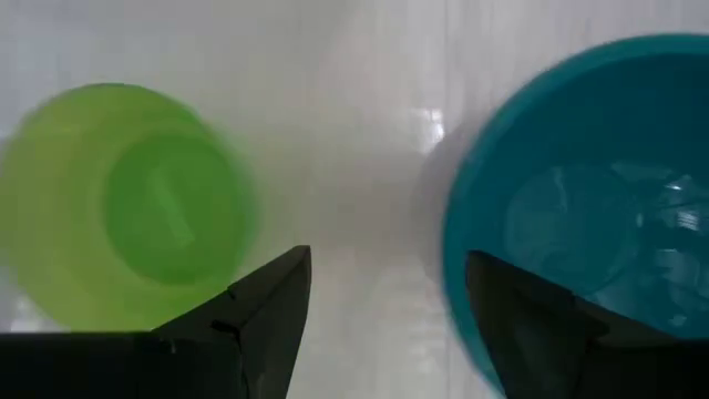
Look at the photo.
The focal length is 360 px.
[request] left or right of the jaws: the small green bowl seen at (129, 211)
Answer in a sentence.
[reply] Horizontally, the small green bowl seen at (129, 211) is offset from the gripper to the left.
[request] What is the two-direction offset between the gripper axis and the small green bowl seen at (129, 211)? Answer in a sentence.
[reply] Aligning the claw with the small green bowl seen at (129, 211) in the gripper's frame takes 14.9 centimetres to the left and 2.6 centimetres down.
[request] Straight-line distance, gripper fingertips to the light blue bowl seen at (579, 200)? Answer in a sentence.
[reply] The Euclidean distance from the gripper fingertips to the light blue bowl seen at (579, 200) is 14.1 centimetres.
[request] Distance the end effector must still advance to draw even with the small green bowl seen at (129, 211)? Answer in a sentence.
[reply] Along the gripper's pointing direction, the small green bowl seen at (129, 211) lies ahead of the fingertips by 10.5 centimetres.
